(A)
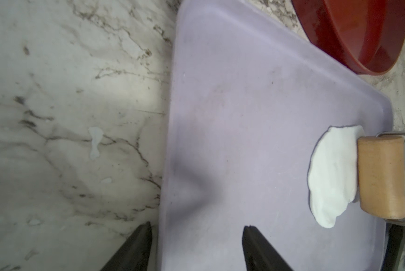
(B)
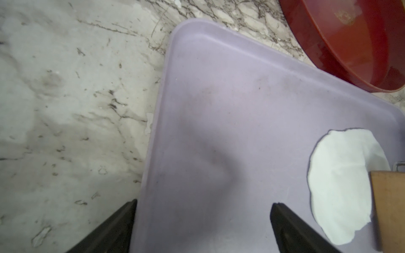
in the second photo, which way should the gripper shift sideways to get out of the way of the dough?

Left

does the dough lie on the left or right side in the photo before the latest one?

Right

